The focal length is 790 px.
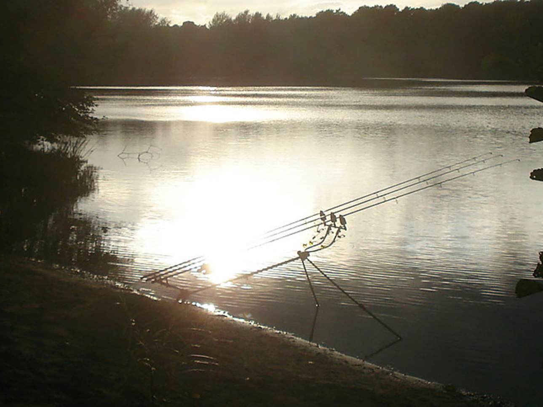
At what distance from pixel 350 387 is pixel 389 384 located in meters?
0.44

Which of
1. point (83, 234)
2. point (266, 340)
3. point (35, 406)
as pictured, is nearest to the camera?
point (35, 406)

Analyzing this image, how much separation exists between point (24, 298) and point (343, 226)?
368 cm

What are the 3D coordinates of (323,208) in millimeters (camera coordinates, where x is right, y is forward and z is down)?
(1062, 16062, 104)

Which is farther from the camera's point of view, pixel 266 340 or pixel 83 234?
pixel 83 234

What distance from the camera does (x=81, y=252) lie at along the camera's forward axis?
466 inches

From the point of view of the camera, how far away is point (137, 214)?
15.4 meters

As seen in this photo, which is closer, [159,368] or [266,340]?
[159,368]

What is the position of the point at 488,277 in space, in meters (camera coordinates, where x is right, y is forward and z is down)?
(2.87, 10.27, 0.97)

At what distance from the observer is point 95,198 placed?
1733 cm

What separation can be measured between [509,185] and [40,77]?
36.5 ft

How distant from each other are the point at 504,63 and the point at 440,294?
6992 mm

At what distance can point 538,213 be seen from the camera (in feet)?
49.8

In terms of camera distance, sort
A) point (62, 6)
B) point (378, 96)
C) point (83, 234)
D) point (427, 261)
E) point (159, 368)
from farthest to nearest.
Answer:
point (378, 96) > point (62, 6) > point (83, 234) > point (427, 261) > point (159, 368)

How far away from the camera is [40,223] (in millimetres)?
14120

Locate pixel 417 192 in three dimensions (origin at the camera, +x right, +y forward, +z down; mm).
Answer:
(3349, 17930, -252)

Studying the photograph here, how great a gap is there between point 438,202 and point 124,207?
6566mm

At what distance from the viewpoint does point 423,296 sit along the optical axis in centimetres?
933

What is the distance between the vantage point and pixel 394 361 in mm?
7253

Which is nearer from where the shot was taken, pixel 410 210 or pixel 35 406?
pixel 35 406

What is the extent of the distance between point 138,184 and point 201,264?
9.24m

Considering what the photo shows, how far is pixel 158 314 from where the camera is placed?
23.5 feet

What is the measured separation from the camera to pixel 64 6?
58.8ft
